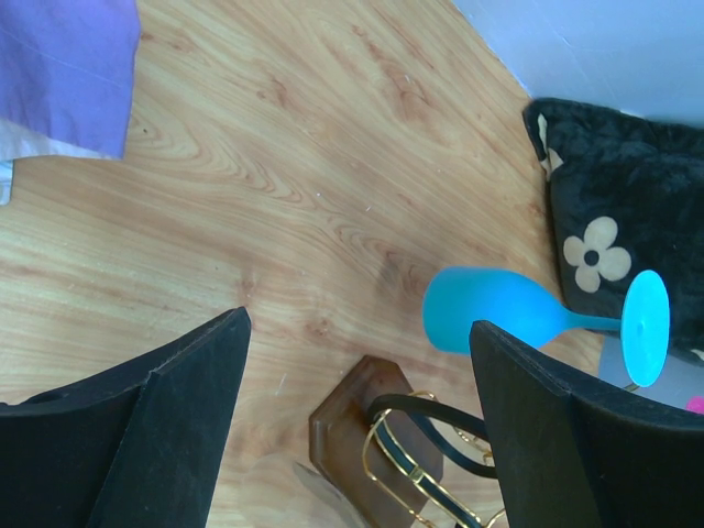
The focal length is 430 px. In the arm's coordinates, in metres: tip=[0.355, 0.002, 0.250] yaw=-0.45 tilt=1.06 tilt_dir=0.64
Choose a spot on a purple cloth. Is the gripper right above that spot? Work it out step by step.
Purple cloth: pixel (67, 50)
Where the gripper would land: (167, 290)
Error right in the picture ≈ -0.074 m
Error up in the picture ≈ 0.148 m
Picture right, in the arm's axes = (cos(yaw), sin(yaw)) = (cos(-0.45), sin(-0.45)) = (0.900, -0.435)
Picture up, in the arm's axes = (-sin(yaw), cos(yaw)) = (0.435, 0.900)
Move = error right × picture right + error up × picture up = -0.074 × (0.900, -0.435) + 0.148 × (0.435, 0.900) = (-0.002, 0.165) m
New position = tip + move = (0.355, 0.002) + (-0.002, 0.165) = (0.353, 0.167) m
Length of the move = √((-0.002)² + 0.165²) = 0.165 m
Lined up (within 0.02 m)? 0.165 ≥ 0.02, so no
